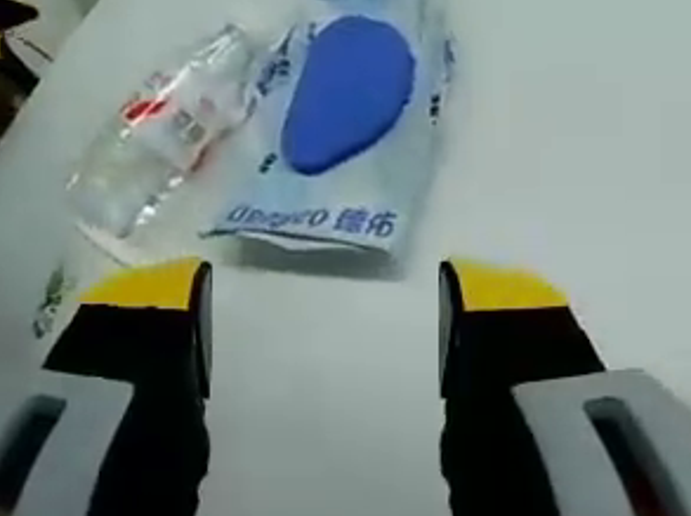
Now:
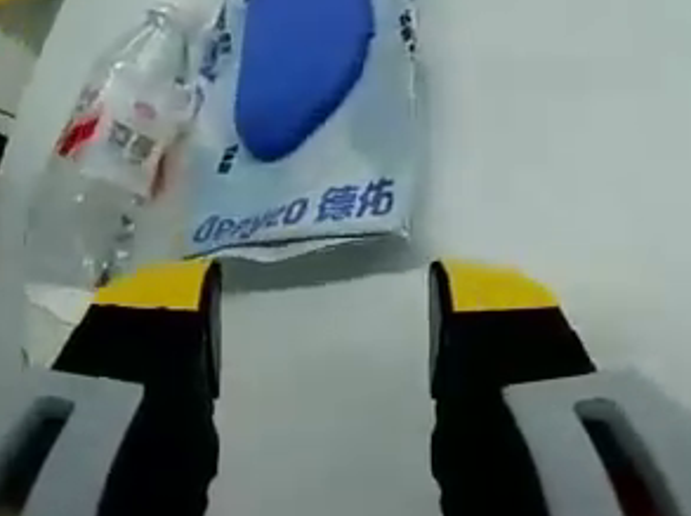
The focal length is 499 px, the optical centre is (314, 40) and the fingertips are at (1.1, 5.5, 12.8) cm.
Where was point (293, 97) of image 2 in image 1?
[333, 131]
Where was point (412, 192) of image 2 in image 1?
[409, 227]
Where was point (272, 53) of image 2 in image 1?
[323, 91]
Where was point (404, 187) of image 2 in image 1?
[403, 221]
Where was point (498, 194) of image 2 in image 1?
[468, 243]
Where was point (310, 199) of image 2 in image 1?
[330, 211]
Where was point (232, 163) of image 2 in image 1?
[270, 167]
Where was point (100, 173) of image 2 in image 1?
[156, 145]
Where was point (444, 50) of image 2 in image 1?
[460, 128]
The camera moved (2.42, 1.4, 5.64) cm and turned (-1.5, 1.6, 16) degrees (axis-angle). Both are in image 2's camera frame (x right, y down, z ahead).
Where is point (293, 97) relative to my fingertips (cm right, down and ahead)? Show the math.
In image 1: (333, 131)
Lens distortion: small
Without the rotation = (333, 131) rotated by (1.5, -1.6, -16) degrees = (342, 111)
Disparity in x = 342 − 293 = 49 px
Pixels from centre = 342 − 314 = 28 px
Depth = (focal length × move right − pixels from centre × move ahead) / disparity = (499 × 2.42 − 28 × 5.64) / 49 = (1207.58 − 157.92) / 49 = 1049.66 / 49 = 21.4 cm
Right of the camera = (x − centre x) × depth / focal length = (293 − 314) × 21.4 / 499 = -0.9 cm
Down from the camera = (y − centre y) × depth / focal length = (97 − 40) × 21.4 / 499 = 2.4 cm
From the fingertips = (right, down, depth) − fingertips = (-0.9, 2.4, 21.4) − (1.1, 5.5, 12.8) = (-2.0, -3.1, 8.6) cm
Would the fingertips close on that exact spot? no
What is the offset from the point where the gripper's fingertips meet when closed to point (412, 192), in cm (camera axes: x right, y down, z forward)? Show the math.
In image 1: (409, 227)
Lens distortion: too large to triangulate
Estimated depth ≈ 15.4 cm
Right of the camera ≈ 3.2 cm
Down from the camera ≈ 4.9 cm
From the fingertips = (right, down, depth) − fingertips = (3.2, 4.9, 15.4) − (1.1, 5.5, 12.8) = (2.1, -0.6, 2.6) cm
Would the fingertips close on that exact spot? no
